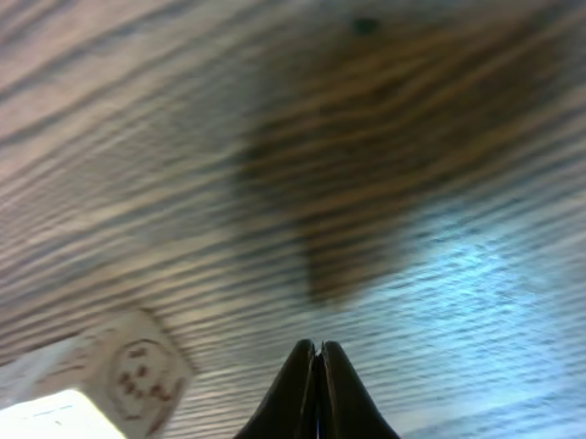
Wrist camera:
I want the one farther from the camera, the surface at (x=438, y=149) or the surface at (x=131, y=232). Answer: The surface at (x=131, y=232).
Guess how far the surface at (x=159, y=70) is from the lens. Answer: 8.7 centimetres.
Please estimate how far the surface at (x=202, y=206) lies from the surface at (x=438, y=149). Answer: 5.8 centimetres.
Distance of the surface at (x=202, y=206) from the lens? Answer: 10.1 centimetres.
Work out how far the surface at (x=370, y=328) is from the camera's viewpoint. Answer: 10.6 centimetres.
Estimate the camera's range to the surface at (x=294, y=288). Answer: 10.6 centimetres.
